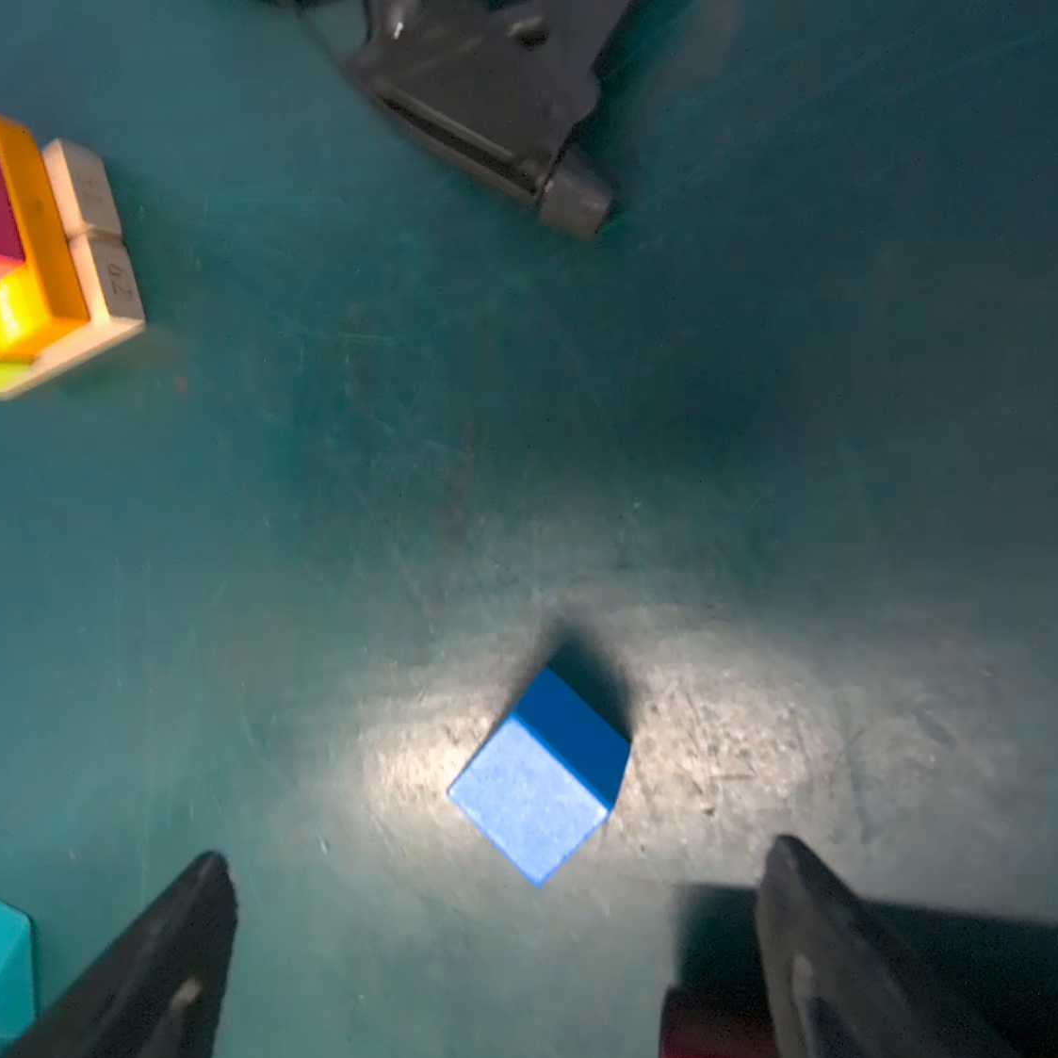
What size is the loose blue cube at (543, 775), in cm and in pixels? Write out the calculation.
True size ≈ 4.0 cm
Edges: (484, 835), (602, 717)
Size in pixels = √((602 - 484)² + (835 - 717)²) = 167 px
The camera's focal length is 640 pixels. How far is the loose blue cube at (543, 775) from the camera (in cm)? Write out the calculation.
Depth = focal length × true size / size in pixels = 640 × 4.0 / 167 = 15.3 cm
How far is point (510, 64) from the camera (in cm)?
13.3
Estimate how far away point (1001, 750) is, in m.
0.137
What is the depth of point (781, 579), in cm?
14.8
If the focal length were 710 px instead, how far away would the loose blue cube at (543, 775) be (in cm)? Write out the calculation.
Depth = focal length × true size / size in pixels = 710 × 4.0 / 167 = 17.0 cm
